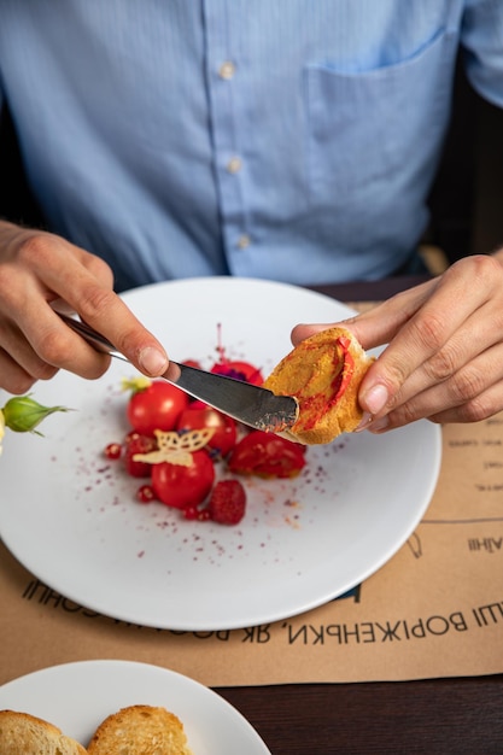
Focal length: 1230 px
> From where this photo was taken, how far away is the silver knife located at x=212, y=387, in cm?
Around 65.1cm.
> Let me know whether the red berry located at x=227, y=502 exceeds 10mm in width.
yes
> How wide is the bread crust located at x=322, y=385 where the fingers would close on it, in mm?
I'd put it at 63mm.
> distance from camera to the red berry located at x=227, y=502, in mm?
About 720mm from the camera.
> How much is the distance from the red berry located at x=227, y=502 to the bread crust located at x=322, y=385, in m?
Roughly 0.114m in a straight line.
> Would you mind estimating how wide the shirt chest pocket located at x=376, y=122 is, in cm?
About 11.8cm.
